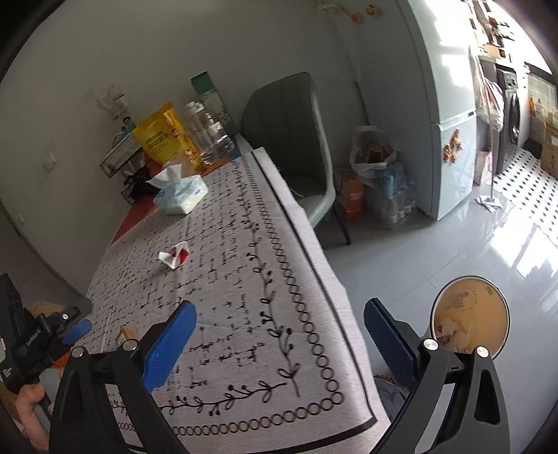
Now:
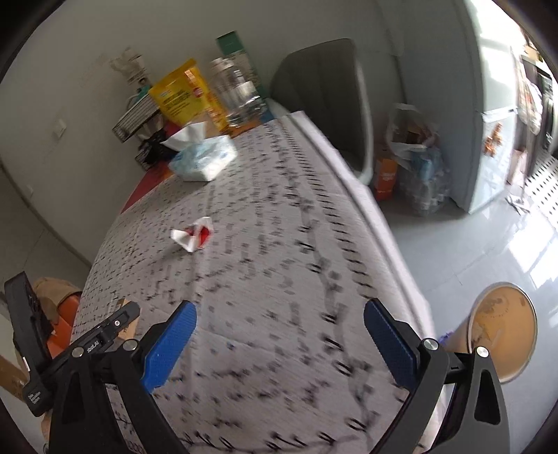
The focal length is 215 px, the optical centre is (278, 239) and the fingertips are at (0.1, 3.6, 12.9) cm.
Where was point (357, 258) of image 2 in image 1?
[285, 259]
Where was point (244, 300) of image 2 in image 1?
[211, 296]
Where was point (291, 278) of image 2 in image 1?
[241, 278]
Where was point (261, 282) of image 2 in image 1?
[222, 283]
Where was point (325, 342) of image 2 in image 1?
[262, 317]
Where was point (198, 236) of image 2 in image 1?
[178, 256]
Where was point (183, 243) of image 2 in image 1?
[168, 262]
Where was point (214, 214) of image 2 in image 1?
[190, 240]
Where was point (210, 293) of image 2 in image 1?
[188, 295]
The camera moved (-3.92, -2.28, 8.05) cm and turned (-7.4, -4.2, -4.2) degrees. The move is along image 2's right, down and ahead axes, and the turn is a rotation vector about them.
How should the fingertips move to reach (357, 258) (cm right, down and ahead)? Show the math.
Match in image 1: (285, 259)
Lens distortion: too large to triangulate
Estimated depth ≈ 16.9 cm
Right of the camera ≈ 6.5 cm
Down from the camera ≈ 1.5 cm
Offset = (right, down, depth) - fingertips = (6.5, 1.5, 16.9) - (0.1, 3.6, 12.9) = (6.4, -2.1, 4.0) cm
Would the fingertips close on that exact spot? no
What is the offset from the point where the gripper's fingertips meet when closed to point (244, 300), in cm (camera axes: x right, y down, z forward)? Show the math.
Match in image 1: (211, 296)
Lens distortion: small
Corrected for the turn = (211, 296) rotated by (7.4, 4.2, 4.2) degrees = (226, 262)
Disparity in y = 262 - 300 = -38 px
Pixels from centre = 262 - 239 = 23 px
Depth = (focal length × move down - pixels from centre × move ahead) / disparity = (215 × (-2.28) - 23 × 8.05) / (-38) = (-490.2 - 185.15) / (-38) = -675.35 / (-38) = 17.8 cm
Right of the camera ≈ -2.9 cm
Down from the camera ≈ 5.2 cm
Offset = (right, down, depth) - fingertips = (-2.9, 5.2, 17.8) - (0.1, 3.6, 12.9) = (-3.0, 1.6, 4.9) cm
Would the fingertips close on that exact spot? no
